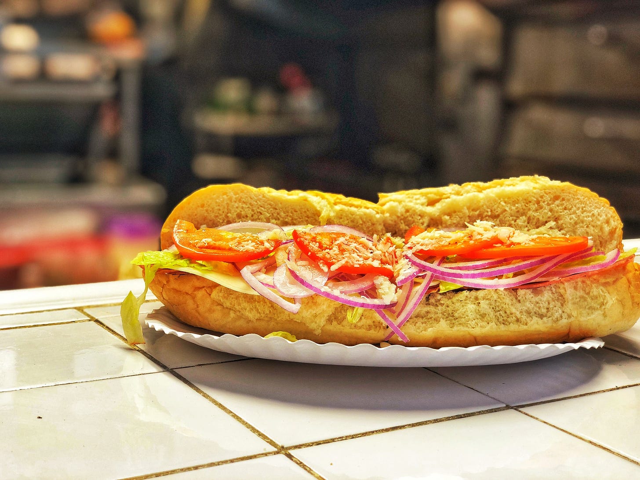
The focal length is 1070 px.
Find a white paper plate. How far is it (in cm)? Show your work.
Pixel: (359, 351)
Edge pixels: (148, 322), (603, 345)
Span in pixels = √((603 - 148)² + (345 - 322)²) = 456 px
Physical span ≈ 20.8 cm
Depth = focal length × physical span / span in pixels = 1070 × 20.8 / 456 = 48.8 cm
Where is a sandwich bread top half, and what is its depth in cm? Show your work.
Pixel: (413, 208)
Edge pixels: (176, 208), (615, 211)
Span in pixels = √((615 - 176)² + (211 - 208)²) = 439 px
Physical span ≈ 23.8 cm
Depth = focal length × physical span / span in pixels = 1070 × 23.8 / 439 = 58.0 cm
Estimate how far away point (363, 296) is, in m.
0.515
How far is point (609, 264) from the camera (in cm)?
54.0
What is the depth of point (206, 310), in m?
0.533
